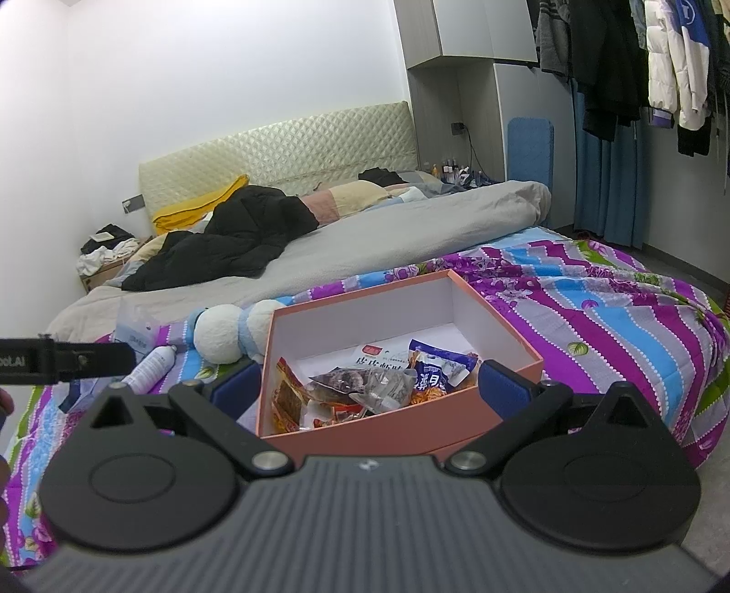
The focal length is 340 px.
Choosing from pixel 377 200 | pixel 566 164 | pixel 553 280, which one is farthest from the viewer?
pixel 566 164

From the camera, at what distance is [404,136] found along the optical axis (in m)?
2.119

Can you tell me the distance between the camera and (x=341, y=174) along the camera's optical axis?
2080 mm

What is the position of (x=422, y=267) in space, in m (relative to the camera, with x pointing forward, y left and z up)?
(0.791, -0.124, 0.034)

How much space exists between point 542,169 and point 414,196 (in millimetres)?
878

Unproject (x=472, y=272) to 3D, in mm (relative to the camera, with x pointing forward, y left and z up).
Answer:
(792, -247, 24)

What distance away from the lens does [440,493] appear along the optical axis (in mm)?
47

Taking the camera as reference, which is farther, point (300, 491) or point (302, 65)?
point (302, 65)

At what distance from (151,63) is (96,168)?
79.7cm

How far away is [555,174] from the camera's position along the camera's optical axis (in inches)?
81.86

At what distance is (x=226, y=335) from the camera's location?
0.623m

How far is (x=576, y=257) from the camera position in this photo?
79.6 centimetres

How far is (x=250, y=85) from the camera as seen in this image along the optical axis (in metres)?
1.798

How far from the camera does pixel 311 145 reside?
6.502ft

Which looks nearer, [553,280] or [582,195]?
[553,280]

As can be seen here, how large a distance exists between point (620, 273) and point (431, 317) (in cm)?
47.5

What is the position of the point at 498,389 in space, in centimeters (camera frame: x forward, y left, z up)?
(10.8, -4.5, -3.7)

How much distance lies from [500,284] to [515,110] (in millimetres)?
1660

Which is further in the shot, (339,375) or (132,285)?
(132,285)

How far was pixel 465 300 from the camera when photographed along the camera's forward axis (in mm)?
573

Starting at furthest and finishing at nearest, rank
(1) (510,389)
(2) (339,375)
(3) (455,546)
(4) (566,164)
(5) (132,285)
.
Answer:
(4) (566,164) > (5) (132,285) > (2) (339,375) > (1) (510,389) > (3) (455,546)

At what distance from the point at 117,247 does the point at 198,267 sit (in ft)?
4.256

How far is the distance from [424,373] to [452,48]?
185.4cm
